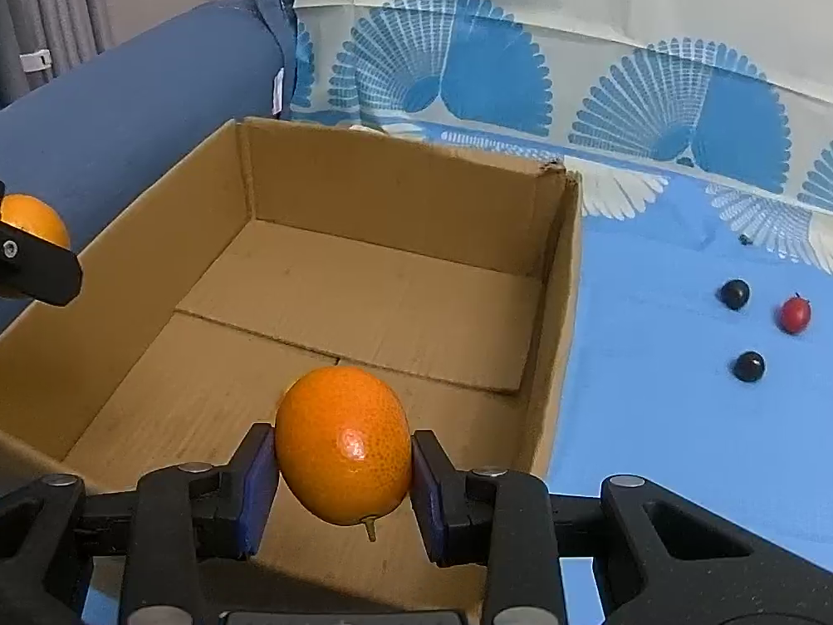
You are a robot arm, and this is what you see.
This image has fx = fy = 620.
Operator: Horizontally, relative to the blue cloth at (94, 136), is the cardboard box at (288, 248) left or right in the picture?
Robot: right
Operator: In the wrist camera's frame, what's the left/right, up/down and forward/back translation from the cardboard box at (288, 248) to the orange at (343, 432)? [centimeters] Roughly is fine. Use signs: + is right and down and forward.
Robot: (+5, +7, -39)
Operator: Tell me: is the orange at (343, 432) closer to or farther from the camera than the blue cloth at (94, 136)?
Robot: closer
